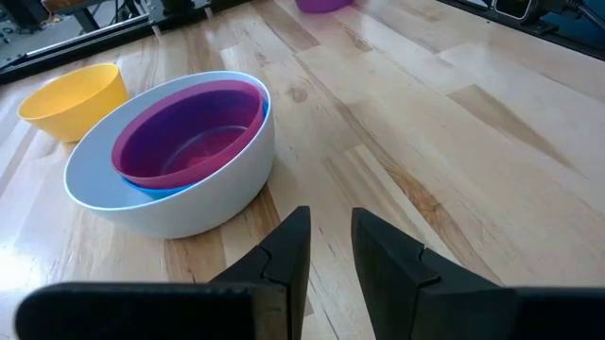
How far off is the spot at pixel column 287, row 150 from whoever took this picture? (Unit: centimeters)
Its depth is about 27.8 centimeters.

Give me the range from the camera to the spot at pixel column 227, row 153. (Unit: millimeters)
Roughly 199 millimeters from the viewpoint.

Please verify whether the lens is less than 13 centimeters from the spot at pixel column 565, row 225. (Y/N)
N

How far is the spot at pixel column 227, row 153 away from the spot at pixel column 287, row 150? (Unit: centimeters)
Best guess: 8.6 centimeters.

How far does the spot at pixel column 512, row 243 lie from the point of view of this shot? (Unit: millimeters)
It's roughly 179 millimeters from the lens.

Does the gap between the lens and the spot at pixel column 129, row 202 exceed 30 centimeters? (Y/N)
N

